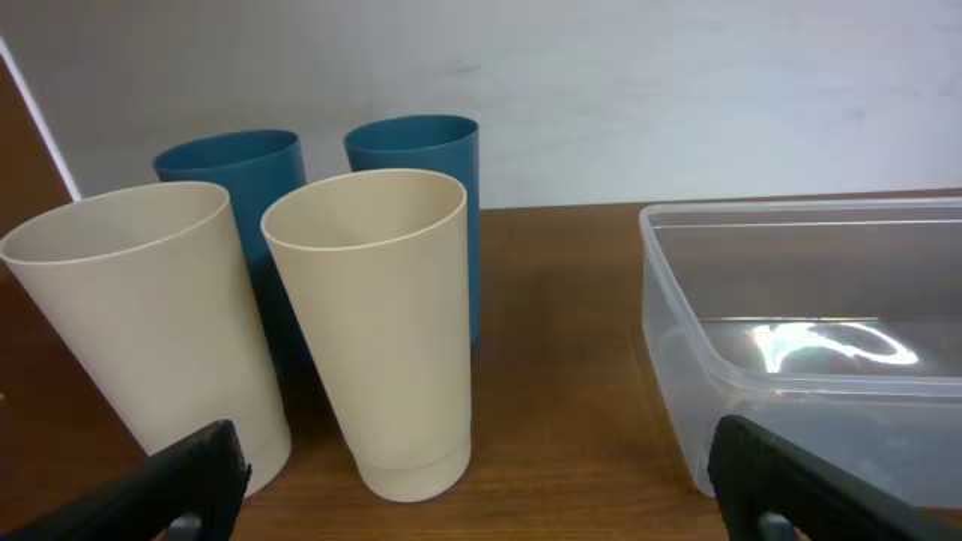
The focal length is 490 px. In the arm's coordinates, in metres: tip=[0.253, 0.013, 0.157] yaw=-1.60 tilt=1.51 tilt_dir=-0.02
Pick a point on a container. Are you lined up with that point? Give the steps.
Container: at (803, 307)
Where the gripper would land, going straight down: below the picture
Offset right in the picture ≈ 0.243 m
Offset up in the picture ≈ 0.252 m
Picture right, in the arm's axes = (cos(yaw), sin(yaw)) = (cos(-1.60), sin(-1.60)) = (-0.029, -1.000)
Picture up, in the arm's axes = (-sin(yaw), cos(yaw)) = (1.000, -0.029)
Move = offset right × picture right + offset up × picture up = 0.243 × (-0.029, -1.000) + 0.252 × (1.000, -0.029) = (0.245, -0.250) m
New position = tip + move = (0.253, 0.013) + (0.245, -0.250) = (0.498, -0.237) m
Distance to move = √(0.245² + (-0.250)²) = 0.350 m
Lined up (within 0.02 m)? 0.350 ≥ 0.02, so no
